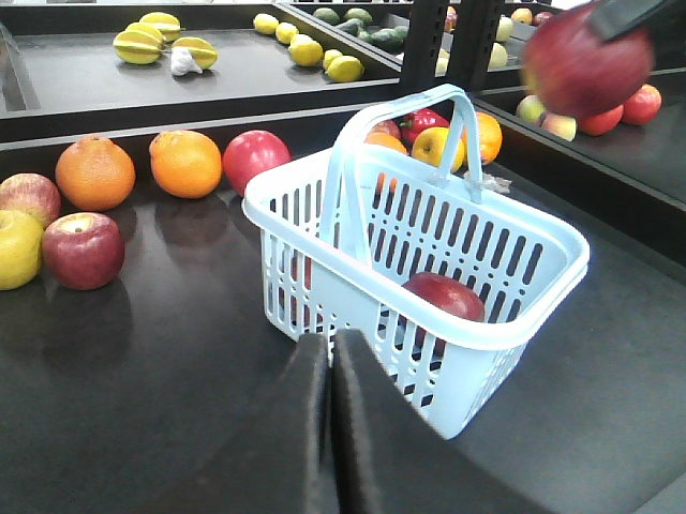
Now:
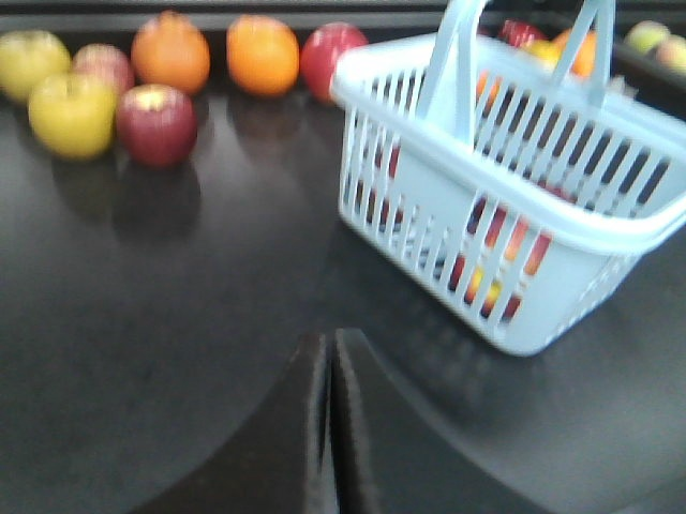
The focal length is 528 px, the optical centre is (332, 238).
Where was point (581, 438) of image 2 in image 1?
out of view
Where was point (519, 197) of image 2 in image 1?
[414, 310]
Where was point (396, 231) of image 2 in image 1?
[319, 332]
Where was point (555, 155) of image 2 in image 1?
[450, 245]
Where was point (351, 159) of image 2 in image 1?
[270, 270]
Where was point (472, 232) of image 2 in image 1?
[382, 336]
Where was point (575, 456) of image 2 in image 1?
out of view
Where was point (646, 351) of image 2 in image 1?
[553, 419]
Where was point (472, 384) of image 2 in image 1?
hidden
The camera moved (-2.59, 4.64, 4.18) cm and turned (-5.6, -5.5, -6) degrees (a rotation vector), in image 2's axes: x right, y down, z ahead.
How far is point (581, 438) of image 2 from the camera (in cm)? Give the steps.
Same point in image 1: out of view, so can't triangulate
Depth by eye ≈ 36.6 cm
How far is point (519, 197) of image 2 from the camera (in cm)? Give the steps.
Same point in image 1: (414, 310)
Lens distortion: small
Without the rotation = (414, 310) rotated by (5.6, 5.5, 6) degrees = (460, 270)
Parallax in y = 270 - 197 = 73 px
Pixels from centre = 270 - 238 = 32 px
Depth = (focal length × move down - pixels from centre × move ahead) / parallax = (528 × 4.64 - 32 × 4.18) / 73 = (2449.92 - 133.76) / 73 = 2316.16 / 73 = 31.7 cm
